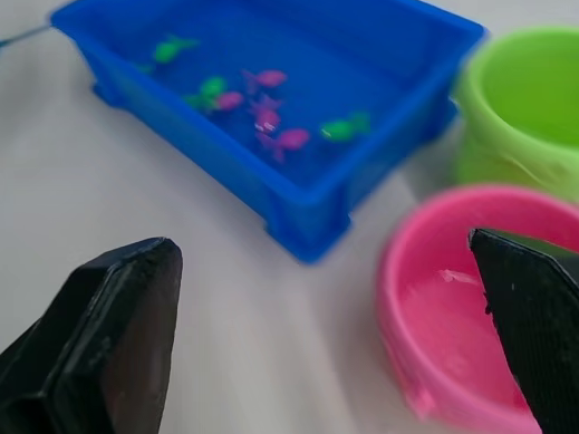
**Question:** What depth would a depth sensor at the camera report for pixel x=511, y=204? Measure in cm. Roughly is fine.
**Answer:** 21 cm.

**Question:** Let me check the distance from pixel x=165, y=189 to pixel x=266, y=228. Measure in cm. Roughly is fine.
**Answer:** 9 cm.

**Question:** Is pixel x=369, y=158 farther from the camera than pixel x=266, y=228?
**Answer:** No.

**Question:** How far off is pixel x=509, y=191 from whoever took this picture? Measure in cm. Roughly is fine.
**Answer:** 21 cm.

**Question:** Is distance camera to pixel x=165, y=189 smaller than 27 cm?
**Answer:** No.

**Question:** For this photo, is pixel x=102, y=30 or pixel x=372, y=405 closer to the camera?
**Answer:** Pixel x=372, y=405.

